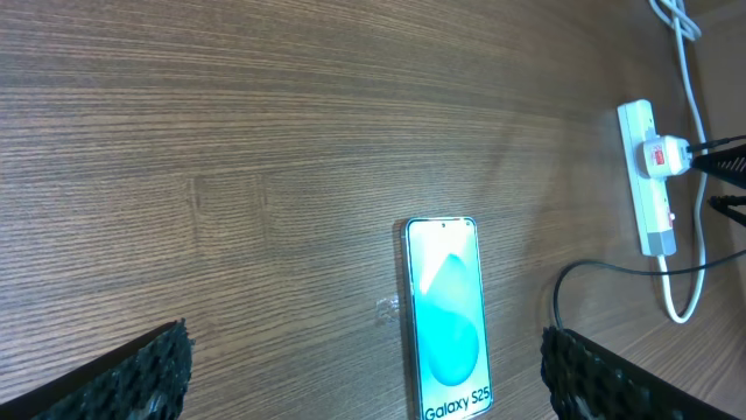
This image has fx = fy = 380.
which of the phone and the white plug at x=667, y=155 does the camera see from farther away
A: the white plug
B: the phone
A: the white plug

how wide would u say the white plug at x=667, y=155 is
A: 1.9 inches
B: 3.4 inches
A: 1.9 inches

